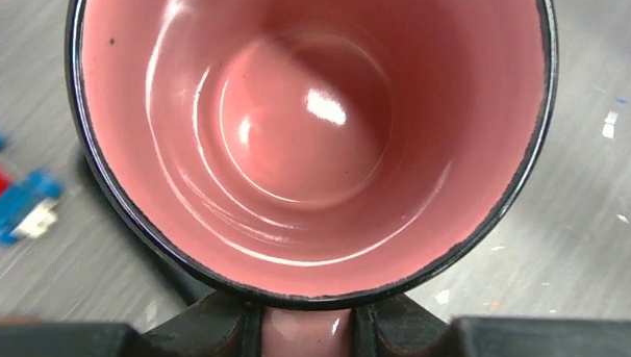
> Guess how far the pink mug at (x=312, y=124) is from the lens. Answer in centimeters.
14 cm
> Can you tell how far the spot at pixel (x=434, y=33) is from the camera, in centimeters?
11 cm
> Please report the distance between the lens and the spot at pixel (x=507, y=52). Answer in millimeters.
92 mm
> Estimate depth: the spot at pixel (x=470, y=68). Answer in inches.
4 in
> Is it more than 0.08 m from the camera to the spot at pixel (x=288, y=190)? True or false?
true
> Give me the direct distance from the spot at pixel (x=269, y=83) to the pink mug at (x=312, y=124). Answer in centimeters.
2 cm
